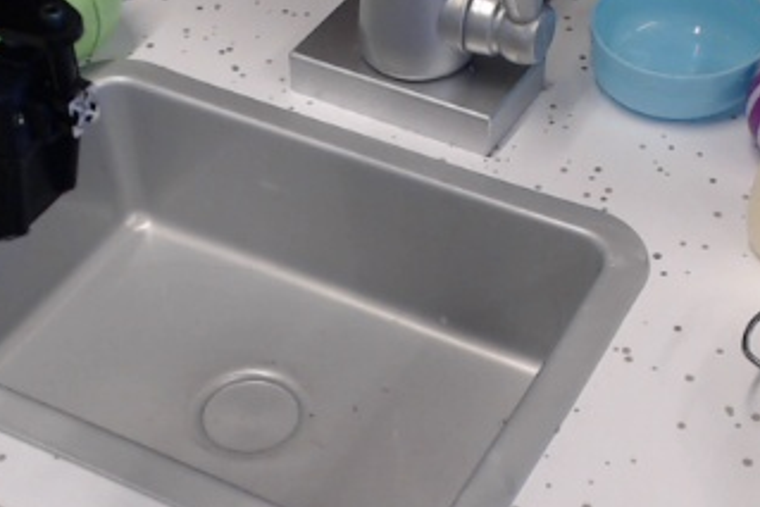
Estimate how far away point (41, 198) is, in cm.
36.8
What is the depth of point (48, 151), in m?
0.362
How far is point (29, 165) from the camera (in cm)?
35.7
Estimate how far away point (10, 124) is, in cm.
32.8
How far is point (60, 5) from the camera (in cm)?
32.2
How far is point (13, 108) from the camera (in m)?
0.326
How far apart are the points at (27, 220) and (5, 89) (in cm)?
4.2
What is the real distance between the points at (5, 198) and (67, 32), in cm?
5.1
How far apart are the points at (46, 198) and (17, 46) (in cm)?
5.1
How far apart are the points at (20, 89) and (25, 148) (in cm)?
1.6
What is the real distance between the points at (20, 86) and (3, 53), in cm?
0.9
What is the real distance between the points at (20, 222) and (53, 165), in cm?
2.0
